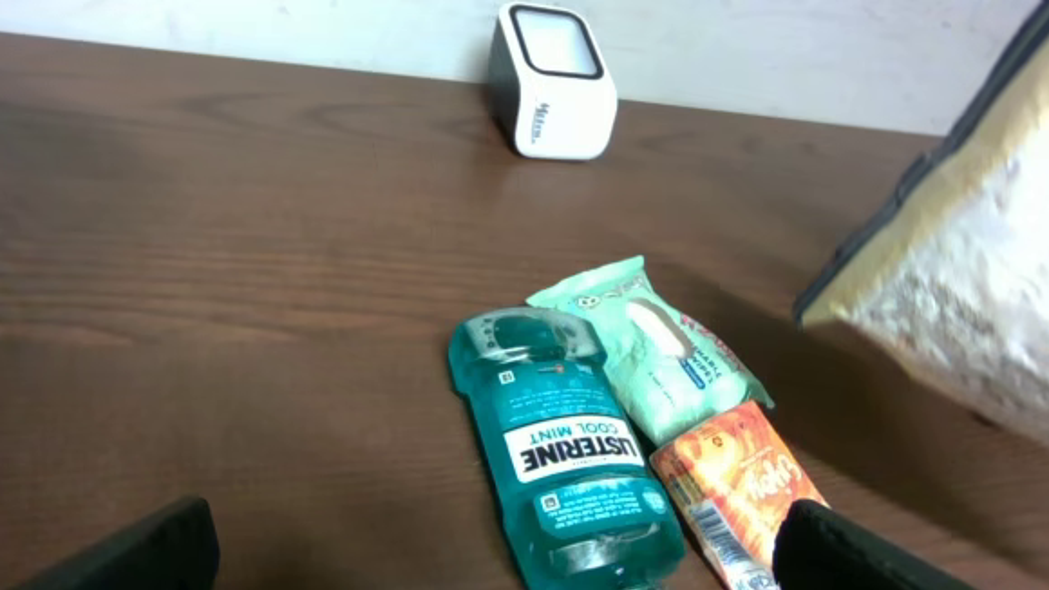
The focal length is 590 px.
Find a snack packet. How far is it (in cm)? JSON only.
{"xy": [735, 480], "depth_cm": 23.8}
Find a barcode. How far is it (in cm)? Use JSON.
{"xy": [715, 532], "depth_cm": 23.9}
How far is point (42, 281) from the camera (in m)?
0.287
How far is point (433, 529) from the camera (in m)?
0.238
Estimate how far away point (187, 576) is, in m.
0.094
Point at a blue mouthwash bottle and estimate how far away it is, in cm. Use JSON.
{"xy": [590, 522], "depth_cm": 21.2}
